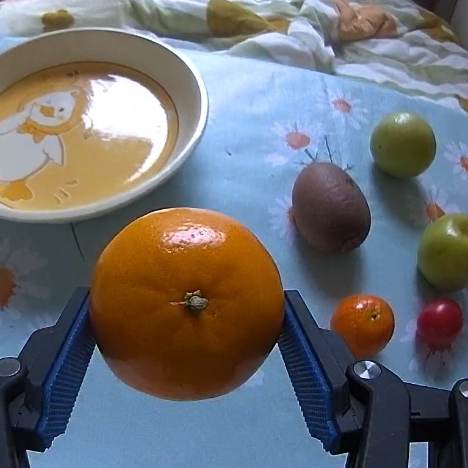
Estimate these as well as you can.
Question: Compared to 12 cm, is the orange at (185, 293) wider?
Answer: no

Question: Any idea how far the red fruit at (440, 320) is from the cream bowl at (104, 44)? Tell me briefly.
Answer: Roughly 33.7 cm.

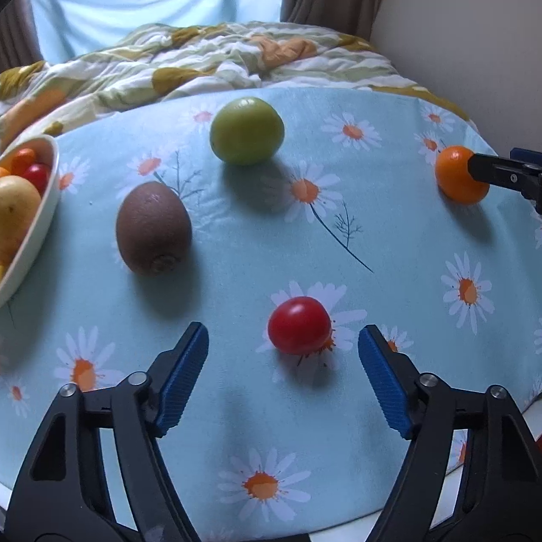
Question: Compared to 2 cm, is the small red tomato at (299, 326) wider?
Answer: yes

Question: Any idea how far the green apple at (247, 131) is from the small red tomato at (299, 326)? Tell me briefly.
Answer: Roughly 13.0 cm.

